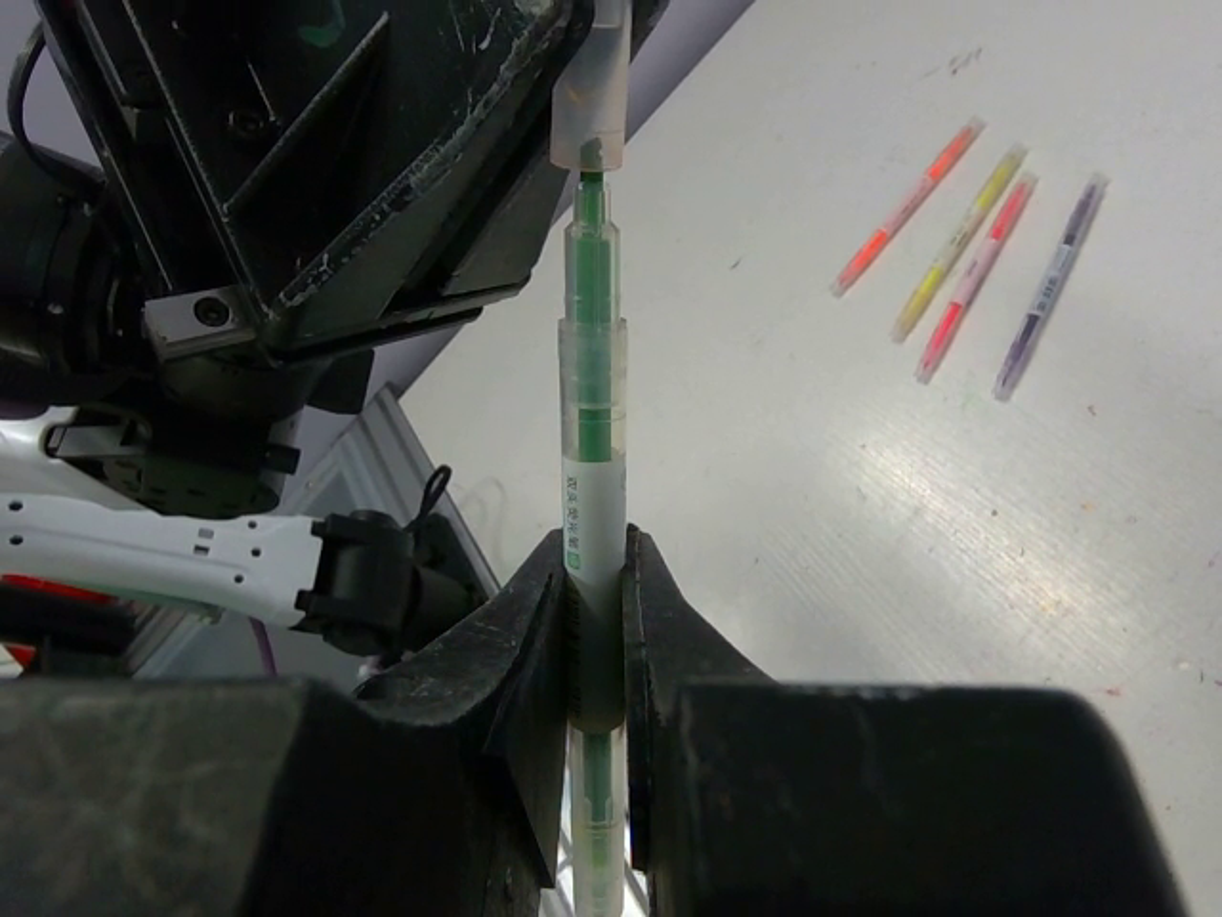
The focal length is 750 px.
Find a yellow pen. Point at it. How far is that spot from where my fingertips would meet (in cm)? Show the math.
Where the fingertips would meet: at (599, 548), depth ≈ 14.9 cm
Yellow pen: at (1012, 161), depth ≈ 48.9 cm
Ahead = object depth − fingertip depth = 48.9 − 14.9 = 34.0 cm
Right of the fingertips ≈ 25.9 cm
Down from the fingertips ≈ -21.1 cm
Straight-line distance = √(ahead² + right² + down²) = √(34.0² + 25.9² + (-21.1)²) = 47.7 cm
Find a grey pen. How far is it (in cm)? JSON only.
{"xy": [1089, 205], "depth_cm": 45.0}
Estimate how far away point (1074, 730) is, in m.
0.034
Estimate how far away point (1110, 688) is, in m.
0.354
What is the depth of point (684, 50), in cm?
72.2
